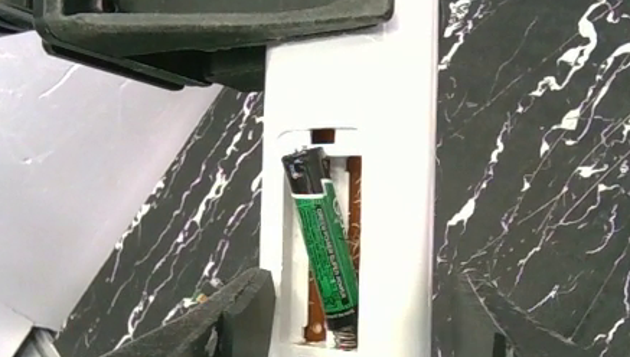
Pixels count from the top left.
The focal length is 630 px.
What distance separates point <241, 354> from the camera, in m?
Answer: 0.116 m from the camera.
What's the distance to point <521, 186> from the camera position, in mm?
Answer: 468 mm from the camera.
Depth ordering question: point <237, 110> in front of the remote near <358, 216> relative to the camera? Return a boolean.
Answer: false
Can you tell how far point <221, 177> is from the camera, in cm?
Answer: 69.3 cm or so.
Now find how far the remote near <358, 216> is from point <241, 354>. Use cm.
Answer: I'd say 4.6 cm.
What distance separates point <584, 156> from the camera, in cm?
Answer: Estimated at 44.7 cm.
